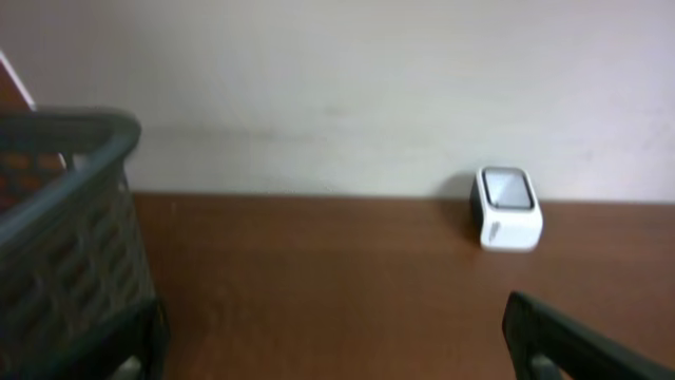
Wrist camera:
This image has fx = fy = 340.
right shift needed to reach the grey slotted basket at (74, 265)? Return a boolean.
False
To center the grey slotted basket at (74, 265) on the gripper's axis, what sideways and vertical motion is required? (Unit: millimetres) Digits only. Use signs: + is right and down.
(-177, 73)
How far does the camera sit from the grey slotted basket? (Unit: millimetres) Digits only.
228
